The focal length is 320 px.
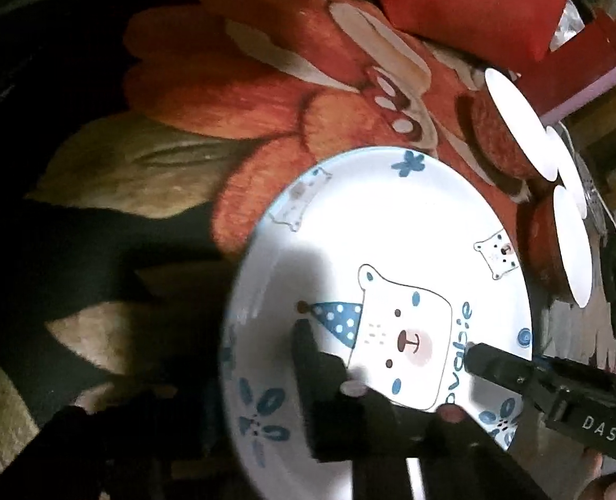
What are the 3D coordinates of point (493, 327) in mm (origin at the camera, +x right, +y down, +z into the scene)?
(115, 46, 172)

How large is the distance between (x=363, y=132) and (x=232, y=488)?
205 millimetres

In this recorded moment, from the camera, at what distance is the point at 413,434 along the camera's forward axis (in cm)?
6.8

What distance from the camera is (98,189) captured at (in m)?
0.116

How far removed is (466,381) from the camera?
0.534ft

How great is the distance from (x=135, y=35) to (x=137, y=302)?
155mm

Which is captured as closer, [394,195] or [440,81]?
[394,195]

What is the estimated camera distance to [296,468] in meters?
0.098

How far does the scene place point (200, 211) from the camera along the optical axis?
134 millimetres

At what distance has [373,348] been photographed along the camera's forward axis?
5.65 inches

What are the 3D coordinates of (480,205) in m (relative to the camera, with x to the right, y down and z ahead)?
(0.101, -0.025, 0.168)

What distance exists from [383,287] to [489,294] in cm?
8.1

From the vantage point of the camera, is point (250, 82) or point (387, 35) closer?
point (250, 82)

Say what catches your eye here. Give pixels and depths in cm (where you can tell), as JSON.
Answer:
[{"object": "bear drawing", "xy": [376, 297], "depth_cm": 14.9}, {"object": "red box", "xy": [591, 55]}]

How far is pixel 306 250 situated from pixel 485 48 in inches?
14.53

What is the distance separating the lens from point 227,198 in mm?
141

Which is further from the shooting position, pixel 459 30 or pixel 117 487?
pixel 459 30

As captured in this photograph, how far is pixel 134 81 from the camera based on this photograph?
0.134m
